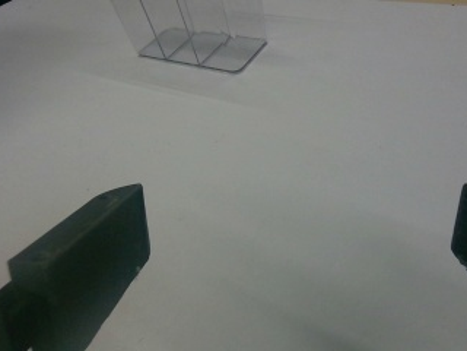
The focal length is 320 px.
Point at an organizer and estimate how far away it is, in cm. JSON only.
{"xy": [202, 32], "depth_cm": 26.2}
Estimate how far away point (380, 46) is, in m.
0.277
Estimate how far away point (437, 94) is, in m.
0.228
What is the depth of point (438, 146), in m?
0.198
